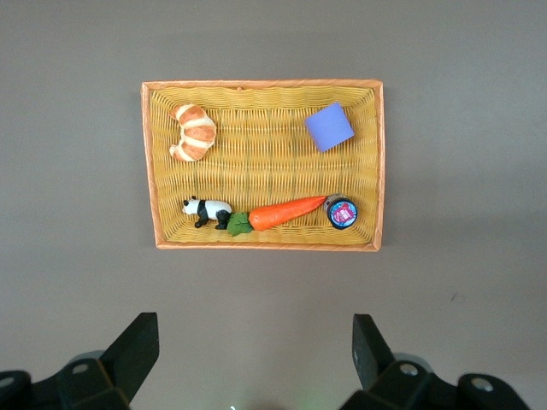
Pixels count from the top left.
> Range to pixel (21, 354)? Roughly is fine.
Estimated at 70cm.
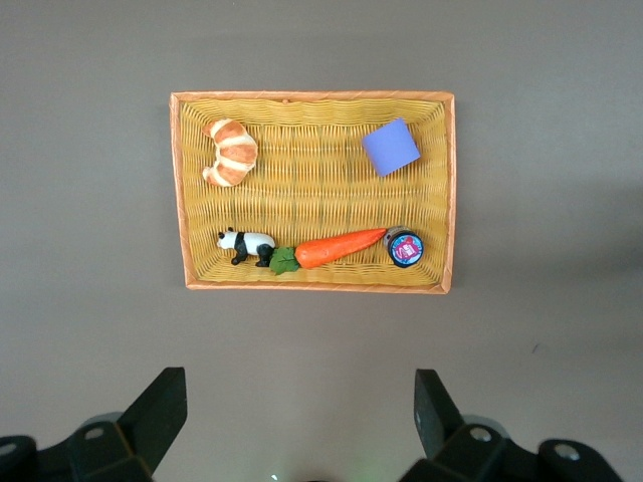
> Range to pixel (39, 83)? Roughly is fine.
Estimated at 61cm.
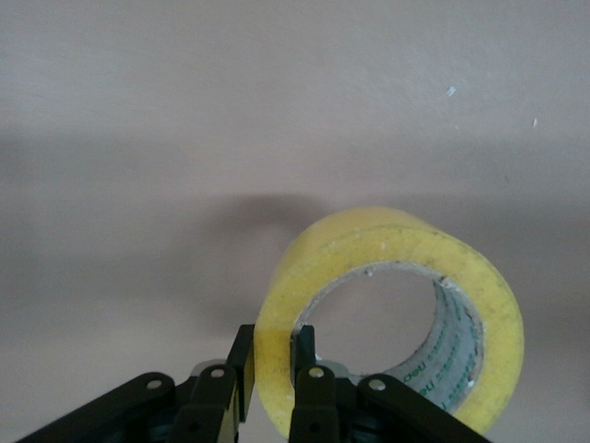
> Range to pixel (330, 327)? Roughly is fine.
Estimated at 29cm.
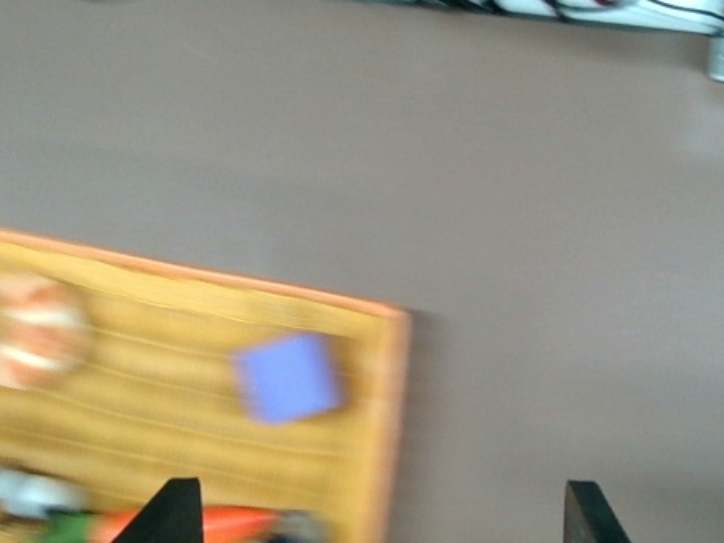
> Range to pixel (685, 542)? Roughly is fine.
Estimated at 51cm.
